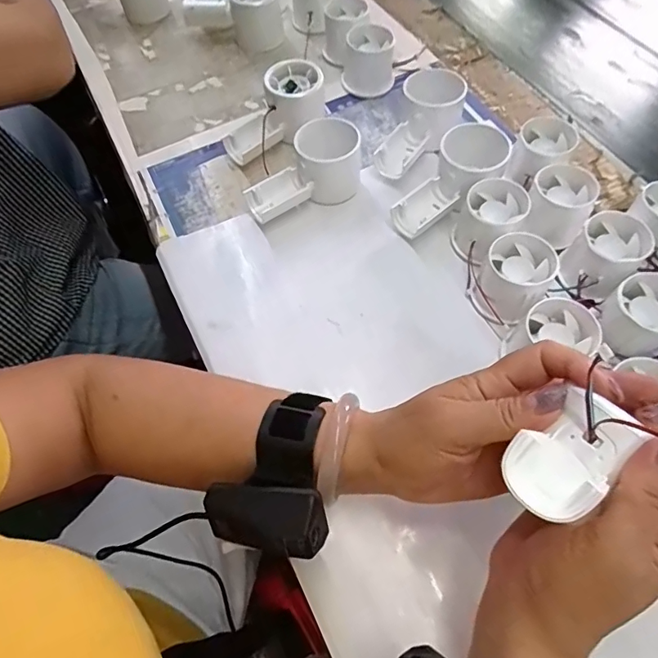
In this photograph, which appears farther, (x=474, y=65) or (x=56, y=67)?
(x=474, y=65)

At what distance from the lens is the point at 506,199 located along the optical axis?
16.08 inches

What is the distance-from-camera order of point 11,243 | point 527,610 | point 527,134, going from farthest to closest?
point 11,243 → point 527,134 → point 527,610

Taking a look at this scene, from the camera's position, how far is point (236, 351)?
39.6cm

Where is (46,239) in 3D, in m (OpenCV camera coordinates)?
(-0.348, -0.109, 0.596)

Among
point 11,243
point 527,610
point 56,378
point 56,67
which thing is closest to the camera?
point 527,610

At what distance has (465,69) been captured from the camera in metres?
0.56

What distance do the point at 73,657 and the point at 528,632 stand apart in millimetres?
204

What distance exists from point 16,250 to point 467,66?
0.56 metres

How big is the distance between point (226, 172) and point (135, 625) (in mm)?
395

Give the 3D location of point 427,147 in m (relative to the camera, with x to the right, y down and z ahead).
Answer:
(0.095, -0.175, 0.469)

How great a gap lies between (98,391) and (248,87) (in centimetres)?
40.4

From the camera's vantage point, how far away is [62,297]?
59.5 cm

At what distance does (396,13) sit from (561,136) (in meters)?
0.30

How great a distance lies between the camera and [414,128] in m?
0.47

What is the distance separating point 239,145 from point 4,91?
210 millimetres

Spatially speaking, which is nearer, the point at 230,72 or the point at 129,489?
the point at 129,489

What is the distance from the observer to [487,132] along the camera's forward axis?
0.43 meters

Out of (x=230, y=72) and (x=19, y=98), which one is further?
(x=230, y=72)

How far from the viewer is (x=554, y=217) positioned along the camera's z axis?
41.3cm

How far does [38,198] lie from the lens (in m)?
0.60

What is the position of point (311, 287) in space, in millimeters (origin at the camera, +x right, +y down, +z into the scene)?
(-15, -36, 415)

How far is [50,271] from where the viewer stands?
592mm
